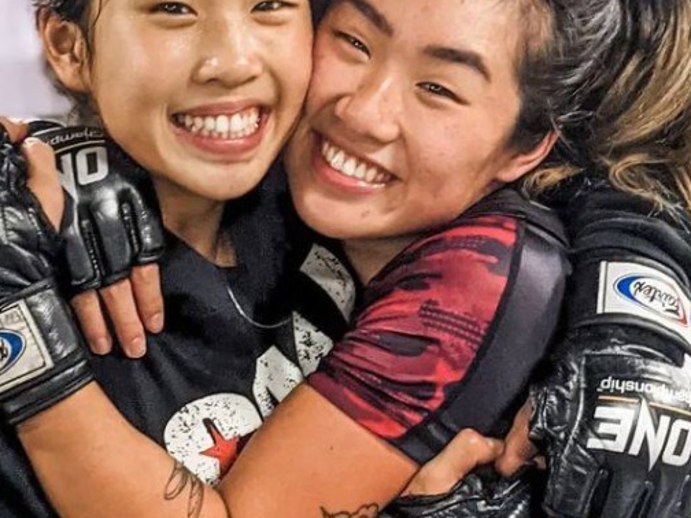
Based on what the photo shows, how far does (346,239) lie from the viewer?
1.47 meters

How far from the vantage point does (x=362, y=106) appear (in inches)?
53.7

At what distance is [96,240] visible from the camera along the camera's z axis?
1.30 metres

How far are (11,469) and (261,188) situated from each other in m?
0.39

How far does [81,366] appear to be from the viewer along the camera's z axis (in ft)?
4.02

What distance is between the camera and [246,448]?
1322 mm

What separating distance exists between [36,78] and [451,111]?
6754mm

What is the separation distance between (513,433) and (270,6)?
0.45 meters

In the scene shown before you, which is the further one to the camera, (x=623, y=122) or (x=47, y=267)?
(x=623, y=122)

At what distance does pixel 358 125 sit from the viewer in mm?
1362

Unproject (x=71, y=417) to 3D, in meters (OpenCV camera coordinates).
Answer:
(-0.23, 0.13, 1.21)

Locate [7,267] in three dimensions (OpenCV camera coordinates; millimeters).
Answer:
(-280, 7, 1198)

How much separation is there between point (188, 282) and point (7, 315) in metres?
0.22

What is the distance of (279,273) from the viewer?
4.75 feet

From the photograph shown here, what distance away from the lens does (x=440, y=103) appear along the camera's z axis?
1.37 m

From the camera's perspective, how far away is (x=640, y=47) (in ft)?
4.85

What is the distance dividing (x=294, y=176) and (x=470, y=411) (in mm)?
296

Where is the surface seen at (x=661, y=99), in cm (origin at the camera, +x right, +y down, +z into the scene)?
(32, -16, 147)

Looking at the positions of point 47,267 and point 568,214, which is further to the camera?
point 568,214

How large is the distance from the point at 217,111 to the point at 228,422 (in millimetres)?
288
